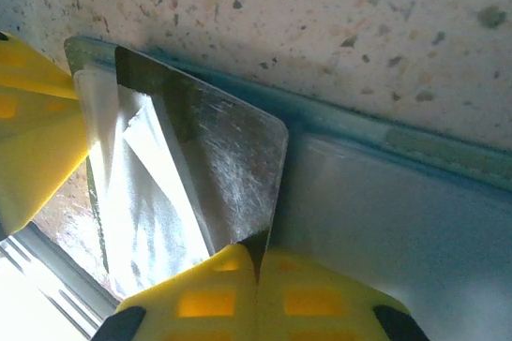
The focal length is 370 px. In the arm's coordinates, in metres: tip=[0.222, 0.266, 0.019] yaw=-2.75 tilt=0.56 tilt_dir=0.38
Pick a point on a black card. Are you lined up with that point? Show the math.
Black card: pixel (223, 135)
Going straight down, the gripper lands at: (281, 236)
Gap right in the image ≈ -0.010 m
Gap up in the image ≈ 0.033 m
Image right, in the arm's axes = (cos(yaw), sin(yaw)) = (cos(-2.75), sin(-2.75)) = (-0.924, -0.382)
Image up, in the arm's axes = (-sin(yaw), cos(yaw)) = (0.382, -0.924)
Move = gap right × image right + gap up × image up = -0.010 × (-0.924, -0.382) + 0.033 × (0.382, -0.924) = (0.022, -0.027) m
New position = tip + move = (0.222, 0.266) + (0.022, -0.027) = (0.244, 0.239) m
Length of the move = √(0.022² + (-0.027)²) = 0.035 m
Lined up (within 0.02 m)? 0.035 ≥ 0.02, so no
